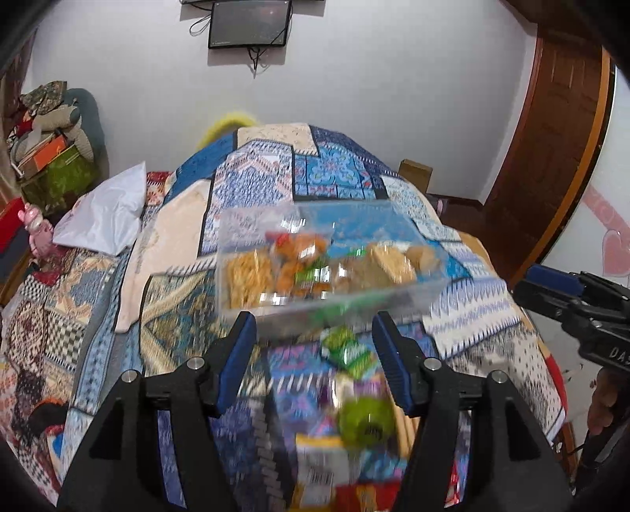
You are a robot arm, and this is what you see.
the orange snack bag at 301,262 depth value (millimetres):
239
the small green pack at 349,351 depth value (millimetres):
220
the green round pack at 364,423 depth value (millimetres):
151
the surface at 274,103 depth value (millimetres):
1142
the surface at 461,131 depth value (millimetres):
1406
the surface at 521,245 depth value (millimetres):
1436
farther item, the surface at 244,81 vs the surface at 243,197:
surface at 244,81
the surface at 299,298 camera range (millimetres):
234
